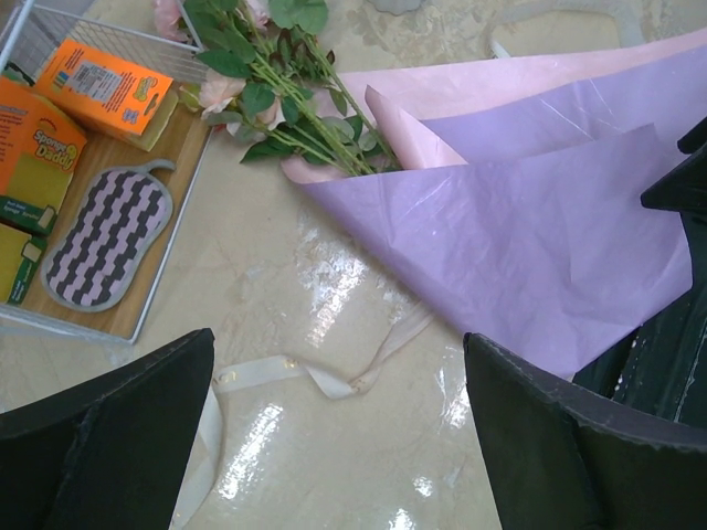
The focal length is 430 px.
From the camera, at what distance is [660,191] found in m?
0.326

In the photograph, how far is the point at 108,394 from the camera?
0.088m

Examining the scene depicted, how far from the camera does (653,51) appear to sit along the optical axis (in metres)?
0.523

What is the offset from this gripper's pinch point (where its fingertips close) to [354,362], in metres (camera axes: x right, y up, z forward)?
(0.001, -0.071, 0.288)

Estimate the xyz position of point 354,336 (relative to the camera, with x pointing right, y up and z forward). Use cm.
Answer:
(-0.7, -6.9, 44.3)

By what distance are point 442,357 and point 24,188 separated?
0.436 metres

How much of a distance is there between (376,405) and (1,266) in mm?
380

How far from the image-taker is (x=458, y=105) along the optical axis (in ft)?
1.651

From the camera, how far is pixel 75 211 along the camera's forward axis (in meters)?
0.453

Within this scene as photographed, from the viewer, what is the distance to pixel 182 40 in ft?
1.423

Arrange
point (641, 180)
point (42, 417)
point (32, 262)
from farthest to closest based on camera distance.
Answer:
1. point (32, 262)
2. point (641, 180)
3. point (42, 417)

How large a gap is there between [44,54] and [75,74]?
66 mm

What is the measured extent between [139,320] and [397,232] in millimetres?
276

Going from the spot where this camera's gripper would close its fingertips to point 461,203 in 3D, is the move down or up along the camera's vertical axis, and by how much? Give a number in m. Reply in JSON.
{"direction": "up", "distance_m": 0.086}

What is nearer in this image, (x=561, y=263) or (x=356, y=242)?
(x=561, y=263)

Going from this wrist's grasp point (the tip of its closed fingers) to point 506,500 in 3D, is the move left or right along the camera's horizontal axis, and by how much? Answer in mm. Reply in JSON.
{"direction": "right", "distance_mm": 44}

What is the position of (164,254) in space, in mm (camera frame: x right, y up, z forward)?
(-209, 15, 455)

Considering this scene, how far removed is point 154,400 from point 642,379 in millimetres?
479

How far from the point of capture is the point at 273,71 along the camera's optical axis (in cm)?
44.7

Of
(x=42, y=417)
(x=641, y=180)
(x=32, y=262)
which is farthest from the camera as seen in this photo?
(x=32, y=262)

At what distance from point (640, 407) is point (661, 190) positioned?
231 millimetres

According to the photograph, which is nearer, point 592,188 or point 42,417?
point 42,417

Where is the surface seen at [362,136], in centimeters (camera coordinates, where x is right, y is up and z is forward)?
(0.2, 14.2, 46.1)

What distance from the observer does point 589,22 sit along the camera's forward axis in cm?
53.3

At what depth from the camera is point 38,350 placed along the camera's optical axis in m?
0.436

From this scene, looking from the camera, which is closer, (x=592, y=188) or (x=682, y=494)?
(x=682, y=494)

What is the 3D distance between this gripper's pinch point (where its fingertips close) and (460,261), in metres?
0.284
